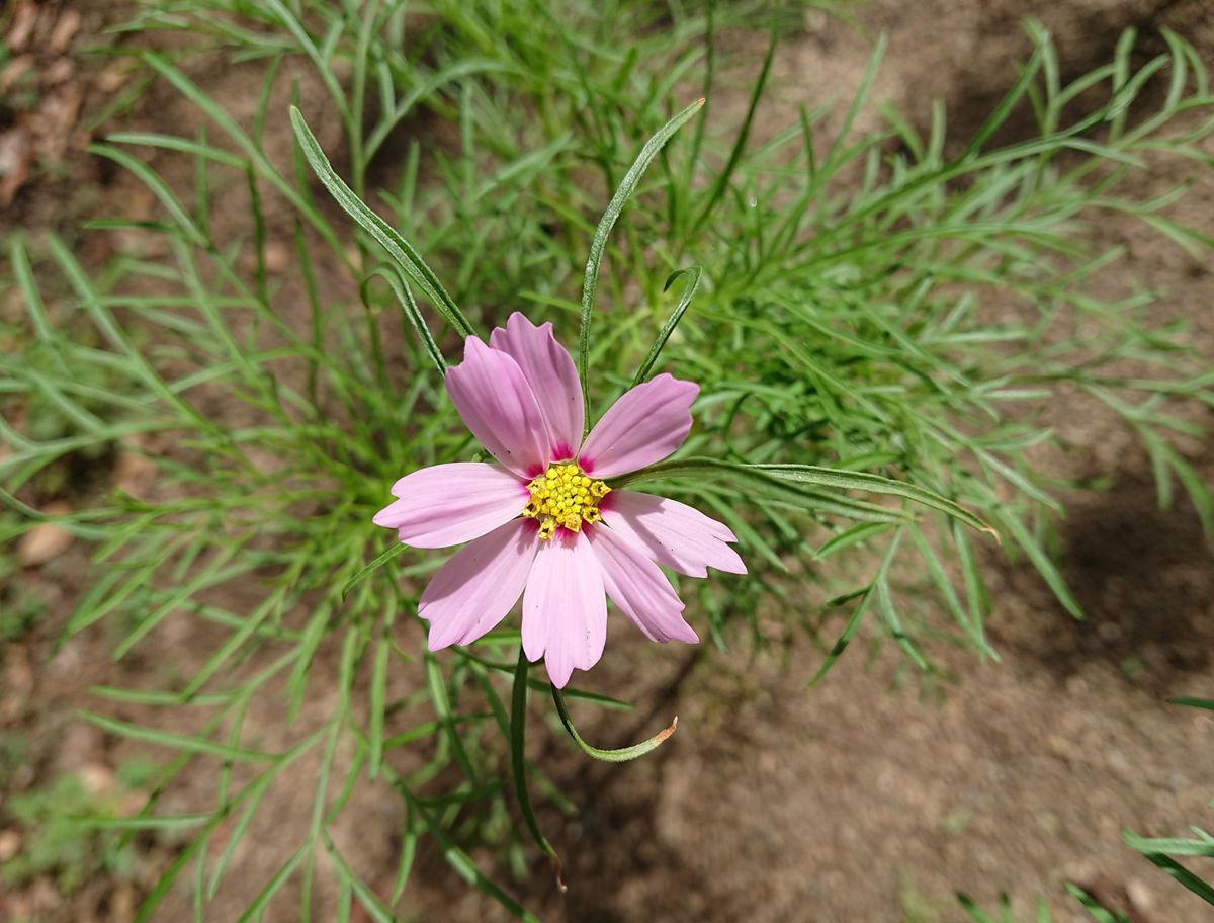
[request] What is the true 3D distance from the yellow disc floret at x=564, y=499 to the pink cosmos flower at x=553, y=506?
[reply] 2mm
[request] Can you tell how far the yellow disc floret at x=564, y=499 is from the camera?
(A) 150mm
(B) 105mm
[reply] A
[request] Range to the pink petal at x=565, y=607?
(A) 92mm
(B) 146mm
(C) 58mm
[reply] B
